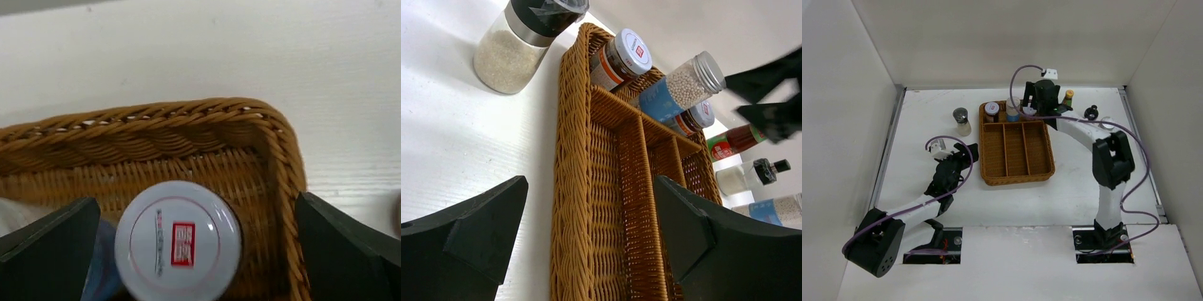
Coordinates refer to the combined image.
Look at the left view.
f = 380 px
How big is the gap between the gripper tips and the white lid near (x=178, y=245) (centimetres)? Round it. 4 cm in a straight line.
